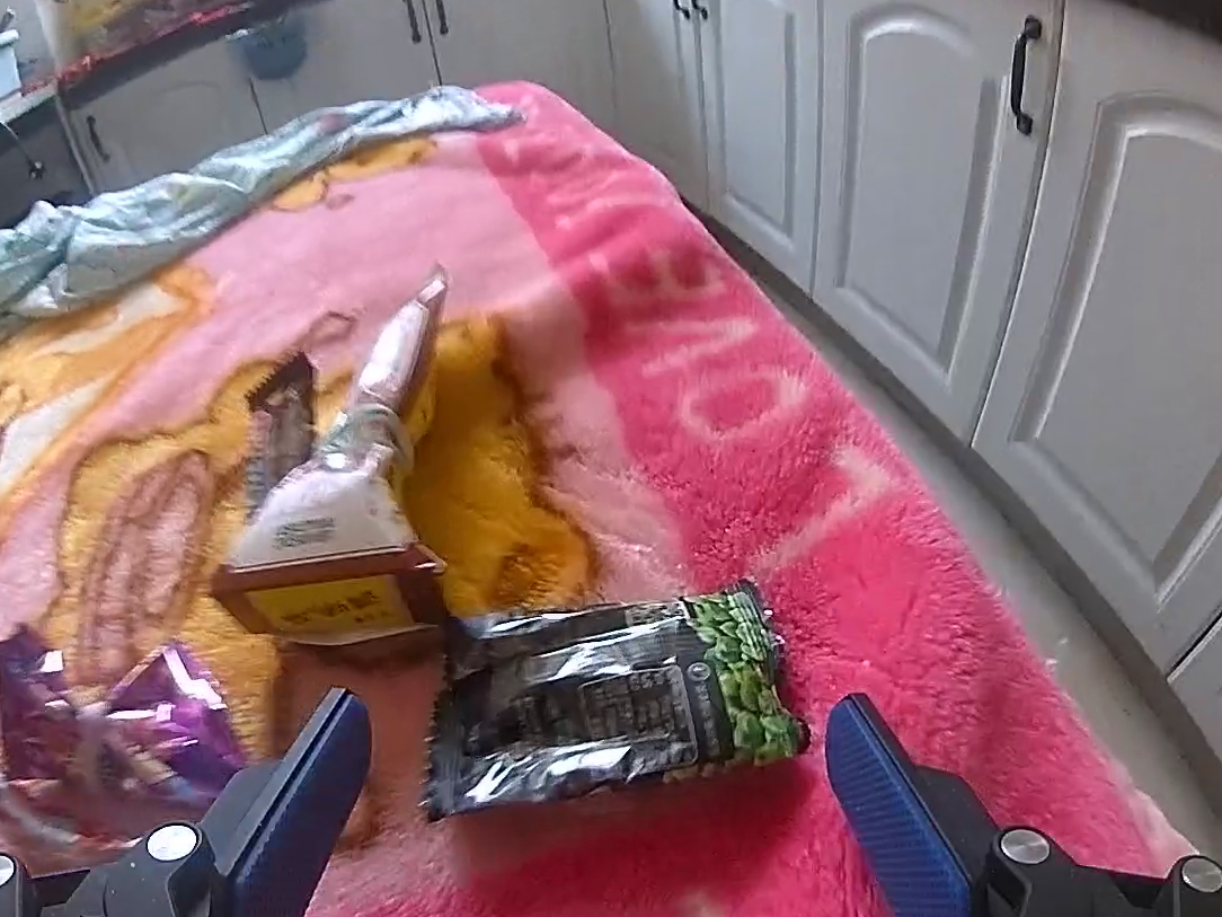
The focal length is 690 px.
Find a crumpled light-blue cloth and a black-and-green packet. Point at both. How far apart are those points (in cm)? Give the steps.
Crumpled light-blue cloth: pixel (73, 255), depth ~ 36.8 cm
Black-and-green packet: pixel (614, 695), depth ~ 13.8 cm
Offset across the image ~ 44.9 cm
Depth offset = 36.8 - 13.8 = 23.0 cm
Distance = sqrt(offset across the image**2 + depth offset**2) = sqrt(44.9**2 + 23.0**2) = 50.4 cm
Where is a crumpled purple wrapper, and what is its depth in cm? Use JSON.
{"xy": [97, 740], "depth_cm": 12.8}
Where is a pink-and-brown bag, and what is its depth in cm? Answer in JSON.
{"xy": [344, 516], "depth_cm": 15.6}
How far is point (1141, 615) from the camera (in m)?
0.583
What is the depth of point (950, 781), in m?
0.087
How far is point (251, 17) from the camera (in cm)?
105.1
